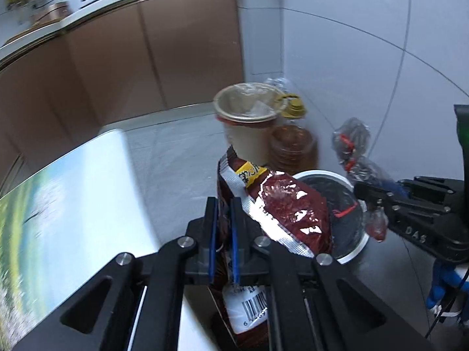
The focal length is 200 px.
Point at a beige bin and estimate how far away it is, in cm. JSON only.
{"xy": [247, 108], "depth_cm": 81.7}
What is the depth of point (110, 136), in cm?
33.9
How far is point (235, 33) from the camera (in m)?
0.853
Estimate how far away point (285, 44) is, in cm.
72.1
